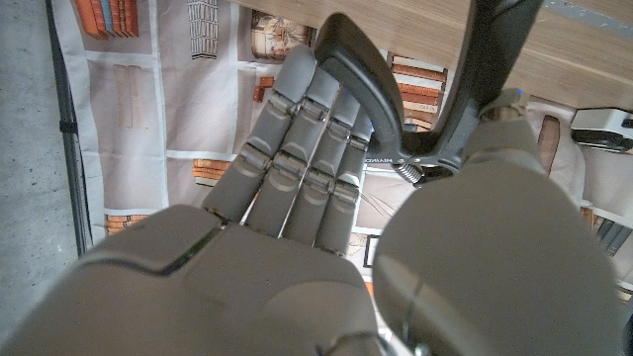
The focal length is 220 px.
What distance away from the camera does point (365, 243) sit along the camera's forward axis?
0.63 meters

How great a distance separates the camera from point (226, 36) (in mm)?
502

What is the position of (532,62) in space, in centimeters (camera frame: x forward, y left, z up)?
(40.2, -38.9, 20.8)

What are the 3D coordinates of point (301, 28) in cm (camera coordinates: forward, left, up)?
(49.4, 4.3, 32.8)

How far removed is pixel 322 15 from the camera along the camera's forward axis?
1.405 ft

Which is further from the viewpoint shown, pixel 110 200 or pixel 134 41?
pixel 110 200

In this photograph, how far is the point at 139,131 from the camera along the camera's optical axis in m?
0.56

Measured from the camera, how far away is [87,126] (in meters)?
0.55

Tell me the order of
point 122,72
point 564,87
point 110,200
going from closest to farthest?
point 564,87
point 122,72
point 110,200

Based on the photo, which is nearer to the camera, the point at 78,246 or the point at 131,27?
the point at 131,27

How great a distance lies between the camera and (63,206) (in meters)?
0.59

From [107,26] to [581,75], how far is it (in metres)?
0.98

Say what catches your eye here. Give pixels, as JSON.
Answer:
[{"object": "strengthener", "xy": [364, 74]}]

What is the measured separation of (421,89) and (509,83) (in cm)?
19.9

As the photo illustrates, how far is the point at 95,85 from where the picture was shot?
0.53m

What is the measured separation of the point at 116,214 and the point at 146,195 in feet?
0.34

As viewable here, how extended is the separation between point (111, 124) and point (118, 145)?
1.99 inches

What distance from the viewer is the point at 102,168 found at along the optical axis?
1.907 ft
